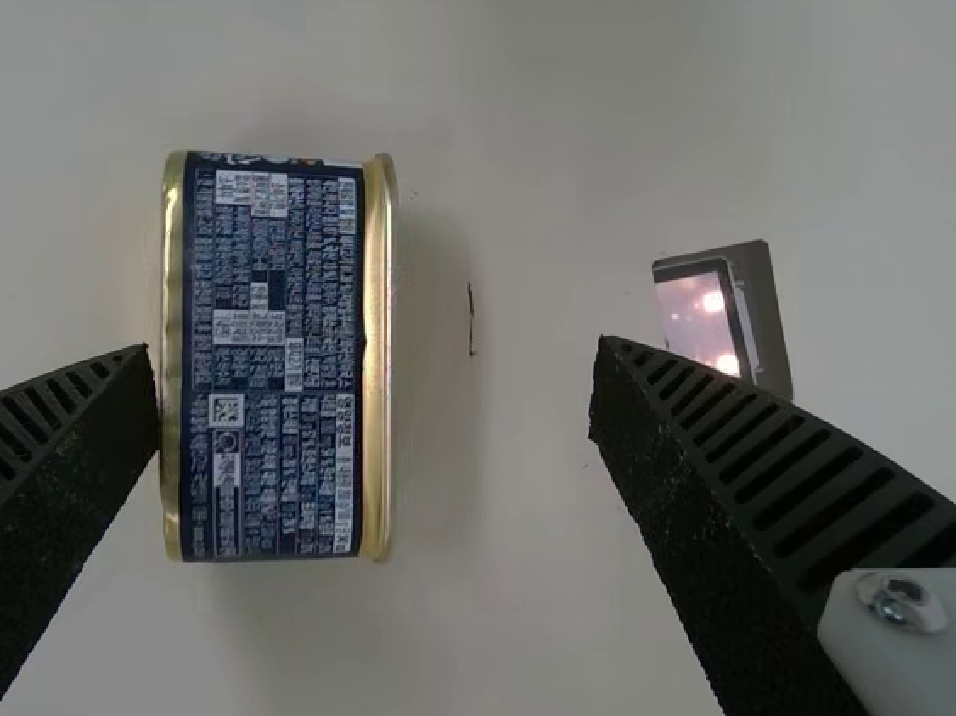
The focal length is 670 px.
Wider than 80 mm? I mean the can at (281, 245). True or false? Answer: false
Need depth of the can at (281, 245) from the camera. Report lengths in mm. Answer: Around 145 mm.
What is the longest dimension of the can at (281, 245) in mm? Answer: 89 mm or so.
